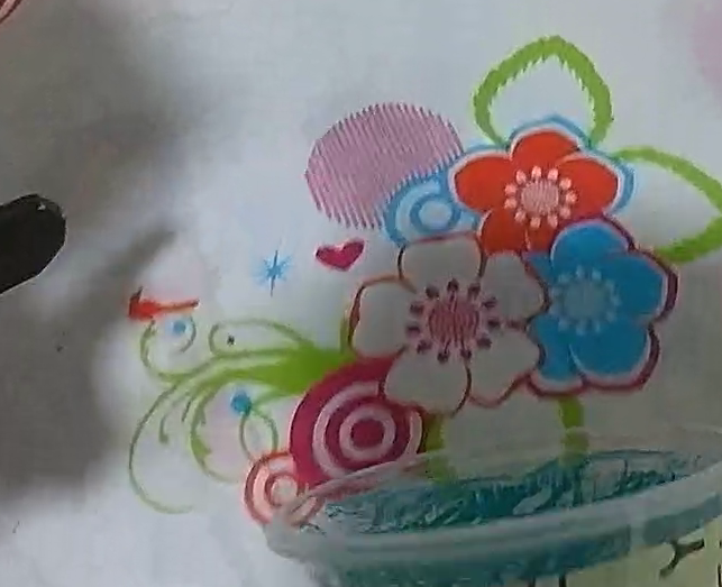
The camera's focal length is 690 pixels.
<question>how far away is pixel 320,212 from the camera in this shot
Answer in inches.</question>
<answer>6.5</answer>
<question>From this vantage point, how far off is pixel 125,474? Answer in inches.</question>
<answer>5.9</answer>
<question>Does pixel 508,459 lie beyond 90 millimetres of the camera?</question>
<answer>Yes.</answer>
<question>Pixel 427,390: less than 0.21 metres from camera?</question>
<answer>Yes.</answer>
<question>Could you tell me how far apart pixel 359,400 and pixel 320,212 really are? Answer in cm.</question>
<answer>4.6</answer>
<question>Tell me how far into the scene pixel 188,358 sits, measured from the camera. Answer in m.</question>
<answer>0.156</answer>
